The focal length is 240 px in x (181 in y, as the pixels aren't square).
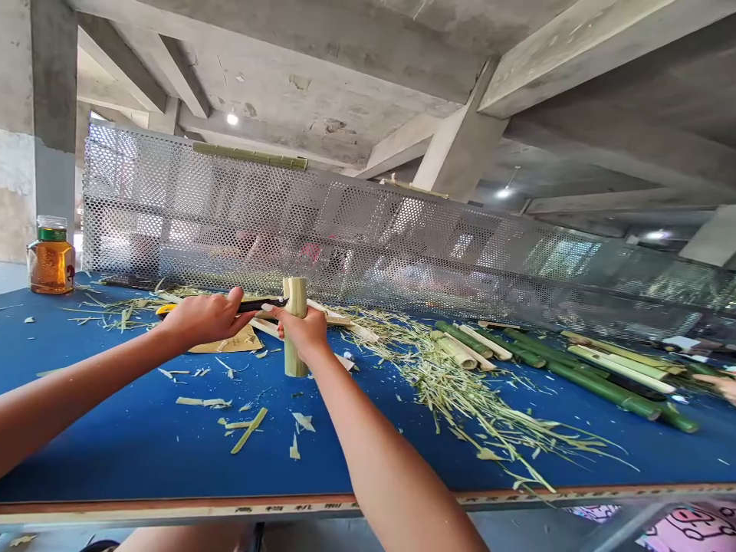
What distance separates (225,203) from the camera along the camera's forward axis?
0.594 m

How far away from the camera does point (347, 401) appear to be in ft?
0.883

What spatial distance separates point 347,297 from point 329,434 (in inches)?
26.88

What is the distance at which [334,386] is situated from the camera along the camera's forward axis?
0.919ft

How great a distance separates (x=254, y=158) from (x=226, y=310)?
1.803ft

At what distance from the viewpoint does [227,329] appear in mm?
278

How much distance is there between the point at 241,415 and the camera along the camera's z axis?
259 millimetres

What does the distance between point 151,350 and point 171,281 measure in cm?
52.3

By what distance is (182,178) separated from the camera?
20.65 inches

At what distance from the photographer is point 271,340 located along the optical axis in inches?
17.82

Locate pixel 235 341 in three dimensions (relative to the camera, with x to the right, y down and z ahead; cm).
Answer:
(-24.0, 16.2, 40.3)

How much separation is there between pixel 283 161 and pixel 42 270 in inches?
24.88

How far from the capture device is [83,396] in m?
0.154

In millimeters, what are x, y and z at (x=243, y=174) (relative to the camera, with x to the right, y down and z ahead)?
(-323, -359, 582)

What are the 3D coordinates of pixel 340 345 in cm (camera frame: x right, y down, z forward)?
(-6.1, 19.9, 53.2)

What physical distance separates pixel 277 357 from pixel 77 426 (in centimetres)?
26.1

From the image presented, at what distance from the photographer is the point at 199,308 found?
10.19 inches
